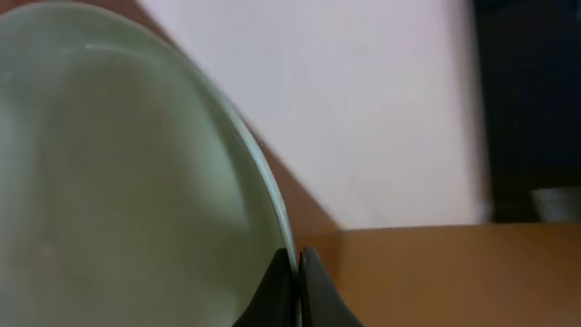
(1) Tell me if point (393, 245) is farther away than the pale mint plate at (119, 182).
Solution: Yes.
(2) Checking: how far is point (306, 158) from my camera right now? No need to be exact. Answer in a sentence.
Solution: From the viewpoint of this photo, point (306, 158) is 646 mm away.
(3) What is the direct line distance between the pale mint plate at (119, 182) and point (476, 220)? No need to be exact. Answer in a sentence.
Solution: The distance from the pale mint plate at (119, 182) to point (476, 220) is 885 mm.
(4) Given point (335, 64) and point (476, 220), return the one farther from the camera. Answer in a sentence.
Solution: For point (335, 64) versus point (476, 220), the deeper object is point (476, 220).
